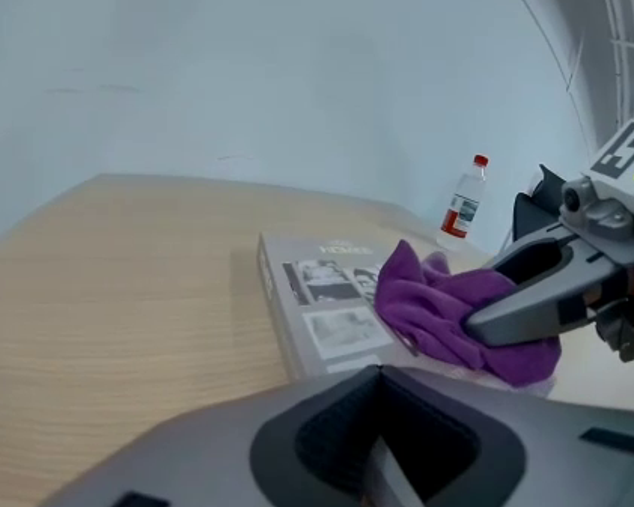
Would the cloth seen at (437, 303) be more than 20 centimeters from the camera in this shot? no
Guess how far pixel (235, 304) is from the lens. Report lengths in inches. 7.8 inches
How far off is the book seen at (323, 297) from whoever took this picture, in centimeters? 17.5 centimeters
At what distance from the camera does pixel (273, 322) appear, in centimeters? 18.5 centimeters
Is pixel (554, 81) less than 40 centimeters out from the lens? no
